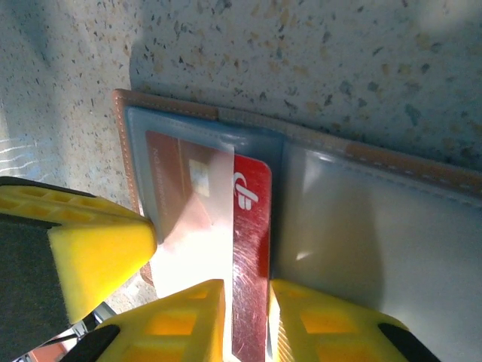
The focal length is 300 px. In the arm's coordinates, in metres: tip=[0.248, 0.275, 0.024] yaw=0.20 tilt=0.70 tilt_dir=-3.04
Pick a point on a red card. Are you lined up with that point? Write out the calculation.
Red card: pixel (252, 219)
Where the gripper would land if lowered straight down: (250, 290)
Error right in the picture ≈ 0.001 m
Error up in the picture ≈ 0.026 m
Picture right, in the arm's axes = (cos(yaw), sin(yaw)) = (cos(0.20), sin(0.20)) = (0.980, 0.199)
Picture up, in the arm's axes = (-sin(yaw), cos(yaw)) = (-0.199, 0.980)
Move = error right × picture right + error up × picture up = 0.001 × (0.980, 0.199) + 0.026 × (-0.199, 0.980) = (-0.004, 0.026) m
Target = tip + move = (0.248, 0.275) + (-0.004, 0.026) = (0.244, 0.301) m
Length of the move = √((-0.004)² + 0.026²) = 0.026 m
Lined up (within 0.02 m)? 0.026 ≥ 0.02, so no
